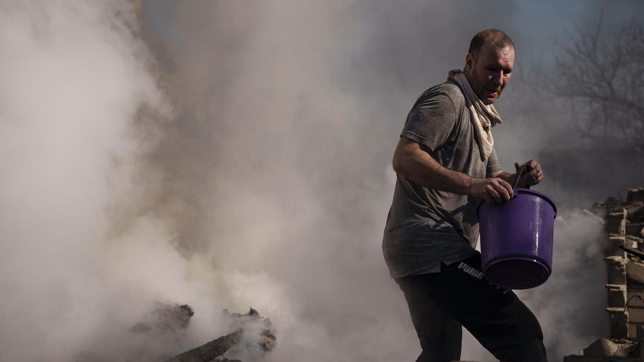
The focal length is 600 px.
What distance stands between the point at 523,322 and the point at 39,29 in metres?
4.56

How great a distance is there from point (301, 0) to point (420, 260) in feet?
24.7

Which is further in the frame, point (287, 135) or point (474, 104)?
point (287, 135)

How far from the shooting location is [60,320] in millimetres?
4033

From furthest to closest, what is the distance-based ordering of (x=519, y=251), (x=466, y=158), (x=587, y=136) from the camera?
1. (x=587, y=136)
2. (x=466, y=158)
3. (x=519, y=251)

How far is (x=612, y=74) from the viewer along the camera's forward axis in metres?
19.9

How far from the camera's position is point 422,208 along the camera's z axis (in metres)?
2.17

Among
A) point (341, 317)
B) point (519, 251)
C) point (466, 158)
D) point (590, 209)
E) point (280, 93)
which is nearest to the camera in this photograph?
point (519, 251)

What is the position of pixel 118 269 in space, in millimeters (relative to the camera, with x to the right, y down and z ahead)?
(-1876, 815, 5626)

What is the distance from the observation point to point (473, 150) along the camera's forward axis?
228 centimetres

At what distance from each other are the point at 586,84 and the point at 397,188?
2014cm

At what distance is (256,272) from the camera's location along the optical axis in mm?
7101

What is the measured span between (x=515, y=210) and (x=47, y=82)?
4.17m

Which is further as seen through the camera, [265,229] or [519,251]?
[265,229]

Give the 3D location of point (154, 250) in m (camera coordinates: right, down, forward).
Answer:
(-1.75, 0.72, 6.36)

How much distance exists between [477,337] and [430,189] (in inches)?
21.6

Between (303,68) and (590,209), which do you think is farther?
(303,68)

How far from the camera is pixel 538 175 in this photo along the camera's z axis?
7.63 ft

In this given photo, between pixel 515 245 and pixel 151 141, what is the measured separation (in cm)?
613

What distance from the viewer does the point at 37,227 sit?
435 centimetres

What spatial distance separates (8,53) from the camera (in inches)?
182

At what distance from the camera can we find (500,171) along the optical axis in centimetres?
252

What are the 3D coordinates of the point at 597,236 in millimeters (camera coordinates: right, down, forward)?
(2659, 539, 5662)
